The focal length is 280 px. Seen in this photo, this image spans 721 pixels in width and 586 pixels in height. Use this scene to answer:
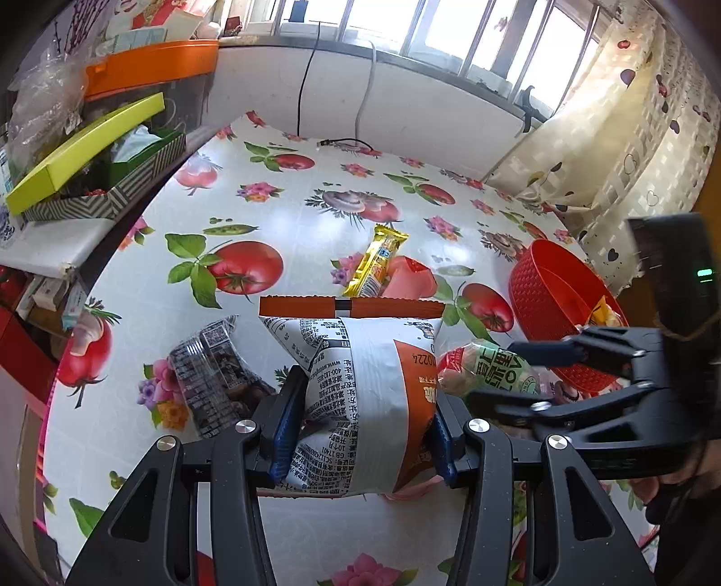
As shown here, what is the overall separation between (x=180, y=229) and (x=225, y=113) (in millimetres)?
452

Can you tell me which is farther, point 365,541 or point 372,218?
point 372,218

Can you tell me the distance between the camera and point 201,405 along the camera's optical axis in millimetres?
127

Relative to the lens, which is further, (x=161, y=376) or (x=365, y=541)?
(x=161, y=376)

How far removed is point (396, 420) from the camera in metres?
0.075

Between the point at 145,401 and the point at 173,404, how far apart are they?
22mm

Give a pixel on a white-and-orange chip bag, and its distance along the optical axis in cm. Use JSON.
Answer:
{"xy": [356, 356], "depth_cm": 8.6}

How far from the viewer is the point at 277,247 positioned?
0.822 ft

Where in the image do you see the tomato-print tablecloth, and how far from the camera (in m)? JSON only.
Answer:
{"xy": [280, 203], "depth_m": 0.300}

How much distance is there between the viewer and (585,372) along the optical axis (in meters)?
0.208

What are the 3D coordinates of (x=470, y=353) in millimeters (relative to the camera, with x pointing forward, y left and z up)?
(162, -70, -32)

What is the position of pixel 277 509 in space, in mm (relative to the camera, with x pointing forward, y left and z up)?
(119, 45, -116)

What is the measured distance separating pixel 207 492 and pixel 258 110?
2.188ft

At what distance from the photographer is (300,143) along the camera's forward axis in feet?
1.487

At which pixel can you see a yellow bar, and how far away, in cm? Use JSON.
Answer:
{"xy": [379, 262], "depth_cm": 23.8}

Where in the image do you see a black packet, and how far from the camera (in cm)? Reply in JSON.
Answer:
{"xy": [207, 374], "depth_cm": 13.4}

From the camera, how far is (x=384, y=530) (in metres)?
0.123

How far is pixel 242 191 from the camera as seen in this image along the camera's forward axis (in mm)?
302

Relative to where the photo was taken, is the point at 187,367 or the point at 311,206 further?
the point at 311,206

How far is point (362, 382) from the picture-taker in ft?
0.261

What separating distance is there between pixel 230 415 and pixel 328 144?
0.509m

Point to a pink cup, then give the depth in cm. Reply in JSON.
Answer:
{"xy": [410, 280], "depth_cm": 21.6}
